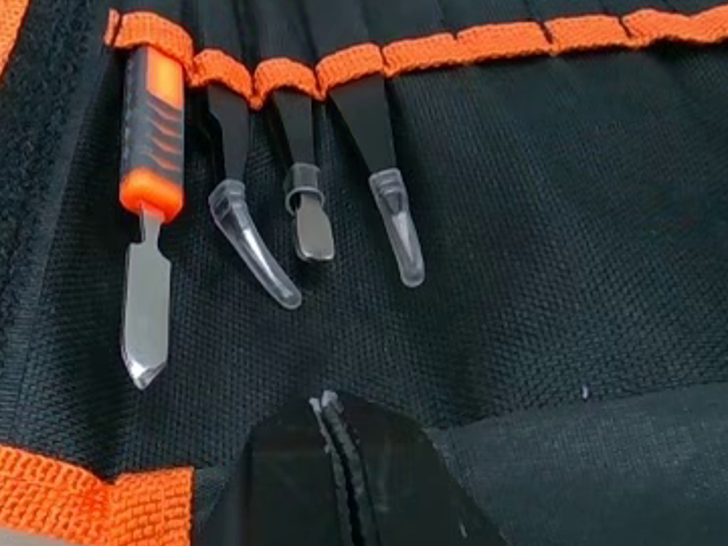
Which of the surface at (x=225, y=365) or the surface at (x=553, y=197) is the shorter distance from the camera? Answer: the surface at (x=225, y=365)
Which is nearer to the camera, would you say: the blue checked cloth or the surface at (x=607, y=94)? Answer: I'd need a view that shows the blue checked cloth, and this one doesn't.
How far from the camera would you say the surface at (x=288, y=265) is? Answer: approximately 130mm
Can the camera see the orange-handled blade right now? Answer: yes
